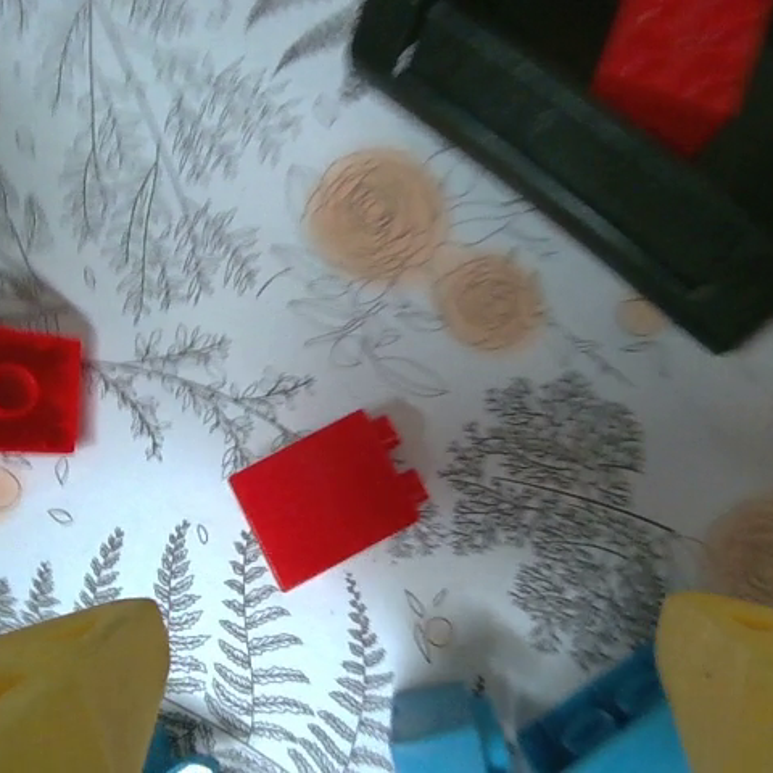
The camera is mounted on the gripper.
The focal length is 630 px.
the red lego near x=324, y=498 width across	4 cm
